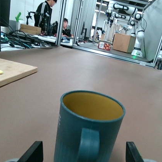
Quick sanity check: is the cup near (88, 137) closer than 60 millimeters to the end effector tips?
yes
